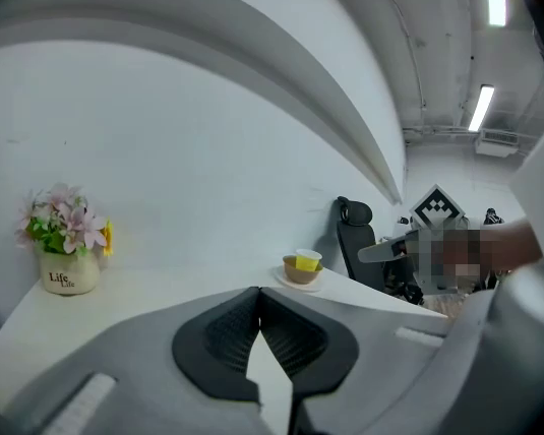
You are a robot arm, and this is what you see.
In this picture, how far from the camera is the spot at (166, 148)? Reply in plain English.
Looking through the camera, the spot at (166, 148) is about 11.7 inches away.

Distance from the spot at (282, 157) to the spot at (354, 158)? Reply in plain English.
The segment joining the spot at (354, 158) and the spot at (282, 157) has a length of 28.5 inches.

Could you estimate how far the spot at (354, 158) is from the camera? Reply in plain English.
In camera coordinates, the spot at (354, 158) has a depth of 38.5 inches.

